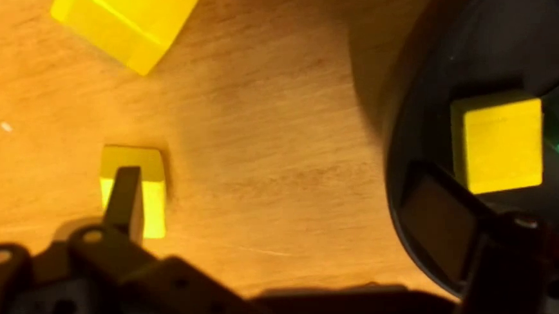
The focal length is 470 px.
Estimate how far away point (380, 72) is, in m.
0.201
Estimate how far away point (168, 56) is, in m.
0.208
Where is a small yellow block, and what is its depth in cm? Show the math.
Pixel: (495, 120)
Edges: (494, 94), (502, 189)
Span in pixels = √((502 − 494)² + (189 − 94)²) = 95 px
Physical span ≈ 3.9 cm
Depth = focal length × physical span / span in pixels = 470 × 3.9 / 95 = 19.3 cm
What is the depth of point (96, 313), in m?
0.110
